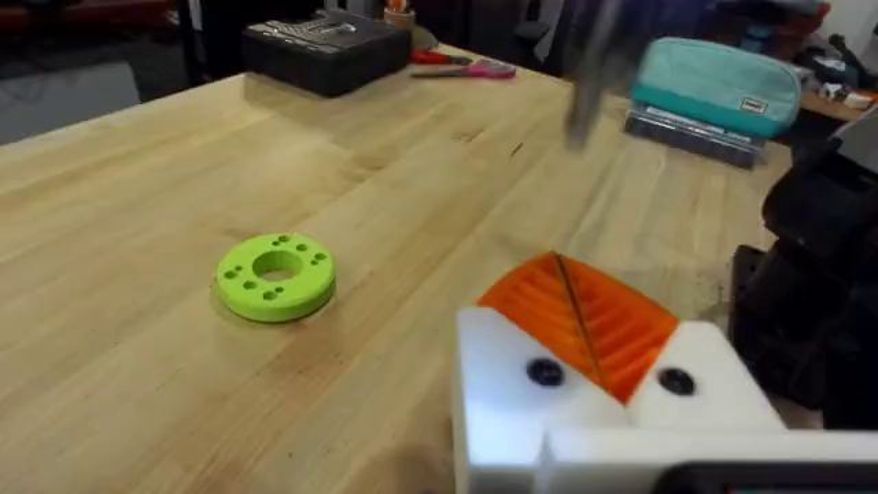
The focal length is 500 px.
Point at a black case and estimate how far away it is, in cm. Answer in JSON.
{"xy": [327, 54], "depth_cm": 67.7}
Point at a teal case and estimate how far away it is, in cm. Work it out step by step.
Pixel: (708, 81)
Edges: (708, 122), (730, 47)
Apparent size = √((730 - 708)² + (122 - 47)²) = 78 px
Actual size ≈ 11.9 cm
Distance from the camera = focal length × actual size / apparent size = 500 × 11.9 / 78 = 76.3 cm
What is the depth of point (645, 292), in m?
0.459
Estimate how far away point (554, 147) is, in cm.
68.4
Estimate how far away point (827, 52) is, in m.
1.570
